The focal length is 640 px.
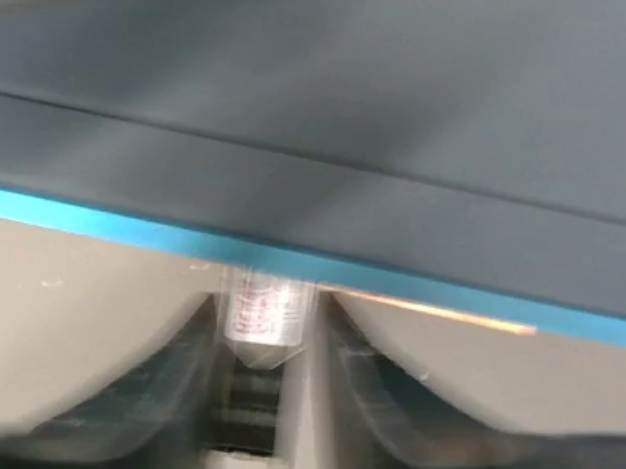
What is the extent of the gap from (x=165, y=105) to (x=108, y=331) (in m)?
0.323

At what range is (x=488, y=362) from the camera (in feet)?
1.372

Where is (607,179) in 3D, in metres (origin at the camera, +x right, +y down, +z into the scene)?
(0.050, -0.009, 0.109)

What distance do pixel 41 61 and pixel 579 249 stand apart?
9.6 cm

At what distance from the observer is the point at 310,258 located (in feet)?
0.352

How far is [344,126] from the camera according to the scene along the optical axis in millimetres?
107

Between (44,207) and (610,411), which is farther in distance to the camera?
(610,411)

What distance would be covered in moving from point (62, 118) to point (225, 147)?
0.028m

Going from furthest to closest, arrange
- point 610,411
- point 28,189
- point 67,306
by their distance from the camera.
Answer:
point 610,411 > point 67,306 > point 28,189

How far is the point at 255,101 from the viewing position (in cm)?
10.6

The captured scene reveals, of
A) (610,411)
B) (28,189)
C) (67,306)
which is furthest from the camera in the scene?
(610,411)

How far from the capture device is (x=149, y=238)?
4.17 inches

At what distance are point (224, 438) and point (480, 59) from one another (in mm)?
82

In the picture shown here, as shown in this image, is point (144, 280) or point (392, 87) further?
point (144, 280)

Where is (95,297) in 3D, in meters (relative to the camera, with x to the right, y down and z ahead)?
(-0.137, 0.039, 0.398)

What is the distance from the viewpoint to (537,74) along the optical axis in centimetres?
10.8

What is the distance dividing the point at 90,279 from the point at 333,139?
32.7cm

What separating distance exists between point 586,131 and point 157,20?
0.244 ft

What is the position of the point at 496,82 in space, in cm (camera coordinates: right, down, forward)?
(3.1, -2.6, 10.7)

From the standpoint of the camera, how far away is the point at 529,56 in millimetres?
107

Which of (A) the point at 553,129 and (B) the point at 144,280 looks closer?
(A) the point at 553,129

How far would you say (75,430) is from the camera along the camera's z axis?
7.2 centimetres

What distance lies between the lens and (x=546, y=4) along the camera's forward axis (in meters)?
0.107
